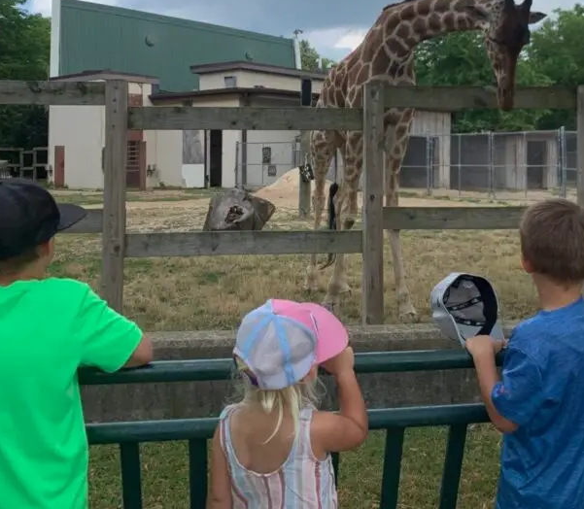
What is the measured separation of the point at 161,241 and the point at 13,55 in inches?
1510

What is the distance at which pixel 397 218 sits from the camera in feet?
18.2

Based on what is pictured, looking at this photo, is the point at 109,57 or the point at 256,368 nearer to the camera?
the point at 256,368

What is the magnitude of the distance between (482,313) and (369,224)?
333cm

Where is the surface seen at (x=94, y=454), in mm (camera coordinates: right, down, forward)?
(-1020, 1033, 4305)

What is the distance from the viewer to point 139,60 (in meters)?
38.5

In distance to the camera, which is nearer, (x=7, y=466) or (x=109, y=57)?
(x=7, y=466)

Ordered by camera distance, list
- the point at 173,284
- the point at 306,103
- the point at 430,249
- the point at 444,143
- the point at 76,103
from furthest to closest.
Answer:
1. the point at 444,143
2. the point at 306,103
3. the point at 430,249
4. the point at 173,284
5. the point at 76,103

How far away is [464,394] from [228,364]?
10.2 ft

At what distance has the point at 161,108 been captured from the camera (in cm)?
535

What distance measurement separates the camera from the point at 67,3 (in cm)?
3652

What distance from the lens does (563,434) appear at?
2.05 metres

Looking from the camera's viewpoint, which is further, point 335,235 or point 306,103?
point 306,103

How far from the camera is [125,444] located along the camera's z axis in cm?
208

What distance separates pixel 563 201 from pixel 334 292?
4.93 m

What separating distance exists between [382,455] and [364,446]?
14 cm

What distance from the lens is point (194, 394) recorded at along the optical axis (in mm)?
4677

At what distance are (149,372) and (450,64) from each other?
4066 cm

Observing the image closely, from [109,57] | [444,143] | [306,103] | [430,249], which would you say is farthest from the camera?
[109,57]

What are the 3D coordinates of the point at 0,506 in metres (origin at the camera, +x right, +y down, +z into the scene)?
(-0.66, 0.57, 1.89)

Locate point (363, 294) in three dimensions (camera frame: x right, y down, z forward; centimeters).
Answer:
(49, 27, 559)

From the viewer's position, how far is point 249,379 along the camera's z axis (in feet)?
6.11

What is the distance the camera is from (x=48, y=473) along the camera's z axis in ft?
6.26
